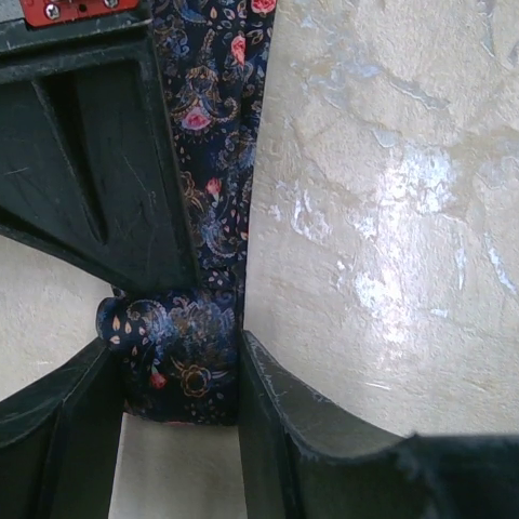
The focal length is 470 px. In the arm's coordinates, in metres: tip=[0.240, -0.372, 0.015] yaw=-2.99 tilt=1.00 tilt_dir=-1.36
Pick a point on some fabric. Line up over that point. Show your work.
Fabric: pixel (170, 332)
Where the gripper would land: (180, 338)
Gap right in the image ≈ -0.002 m
Gap up in the image ≈ 0.001 m
Image right, in the arm's axes = (cos(yaw), sin(yaw)) = (cos(-2.99), sin(-2.99)) = (-0.989, -0.151)
Image up, in the arm's axes = (-sin(yaw), cos(yaw)) = (0.151, -0.989)
Move = gap right · image right + gap up · image up = -0.002 · (-0.989, -0.151) + 0.001 · (0.151, -0.989) = (0.002, -0.001) m
Goal = tip + move = (0.240, -0.372) + (0.002, -0.001) = (0.242, -0.373) m
Distance to move = √(0.002² + (-0.001)²) = 0.002 m
Lined up to begin with (within 0.02 m)? 0.002 < 0.02, so yes
